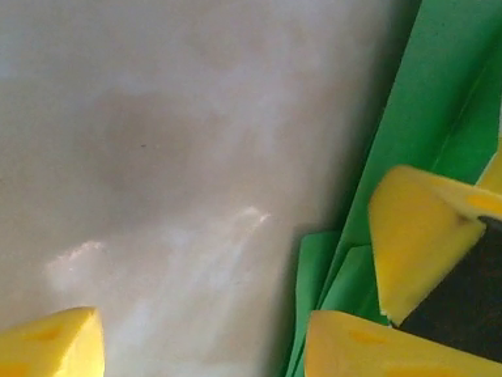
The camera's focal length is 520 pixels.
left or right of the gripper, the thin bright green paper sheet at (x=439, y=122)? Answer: right
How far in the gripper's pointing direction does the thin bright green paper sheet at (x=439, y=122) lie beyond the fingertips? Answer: 9.3 centimetres
